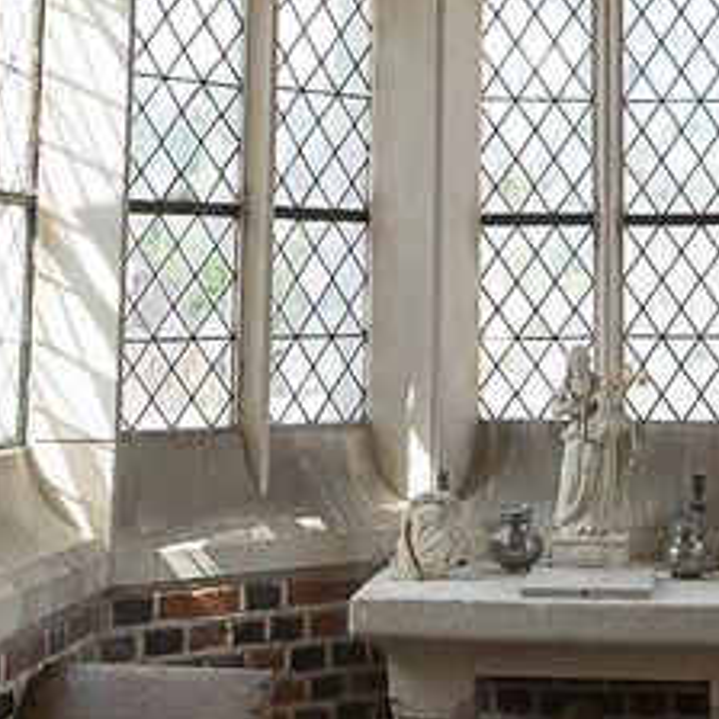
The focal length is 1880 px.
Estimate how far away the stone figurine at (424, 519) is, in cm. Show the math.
Edges: (440, 472), (436, 579)
True size ≈ 39.0 cm
Apparent size = √((440 − 436)² + (579 − 472)²) = 107 px
Distance = focal length × true size ÷ apparent size = 1880 × 39.0 ÷ 107 = 685.2 cm
